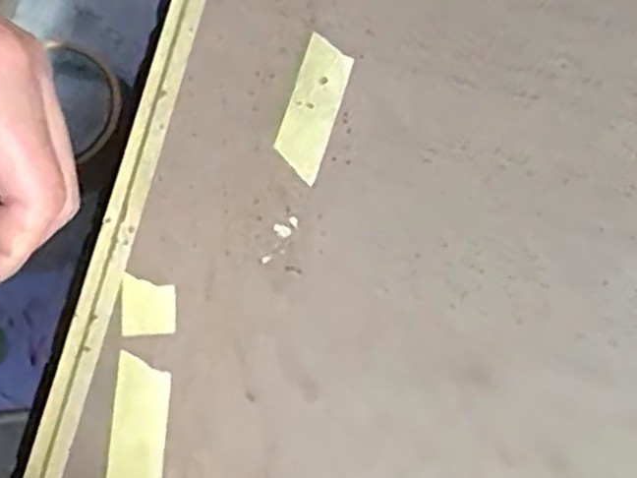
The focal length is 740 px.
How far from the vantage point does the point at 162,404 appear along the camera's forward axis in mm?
277

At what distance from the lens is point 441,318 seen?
0.282 meters

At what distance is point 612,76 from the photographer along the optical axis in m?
0.301

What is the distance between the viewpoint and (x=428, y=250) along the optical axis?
0.941ft

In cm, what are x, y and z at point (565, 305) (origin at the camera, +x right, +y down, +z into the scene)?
(9.5, 2.6, 28.0)

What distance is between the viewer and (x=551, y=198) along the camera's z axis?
0.956 feet

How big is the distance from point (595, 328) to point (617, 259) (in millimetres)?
29

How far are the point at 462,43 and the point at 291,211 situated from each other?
10.4 cm

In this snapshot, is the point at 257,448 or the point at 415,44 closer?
the point at 257,448

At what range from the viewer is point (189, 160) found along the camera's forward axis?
295 mm

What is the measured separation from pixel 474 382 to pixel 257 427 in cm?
8.3

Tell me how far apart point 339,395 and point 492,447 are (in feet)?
0.196

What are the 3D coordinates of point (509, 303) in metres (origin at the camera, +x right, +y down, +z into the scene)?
(0.074, 0.025, 0.281)

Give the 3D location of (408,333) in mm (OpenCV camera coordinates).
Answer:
(34, 36, 281)

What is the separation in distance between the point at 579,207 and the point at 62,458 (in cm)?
22.0

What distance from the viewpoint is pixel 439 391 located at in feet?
0.903

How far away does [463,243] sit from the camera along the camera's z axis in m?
0.287

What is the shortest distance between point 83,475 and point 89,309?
6.1cm

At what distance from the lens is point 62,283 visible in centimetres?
41.6

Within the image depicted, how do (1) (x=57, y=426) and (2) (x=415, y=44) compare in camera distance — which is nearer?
(1) (x=57, y=426)
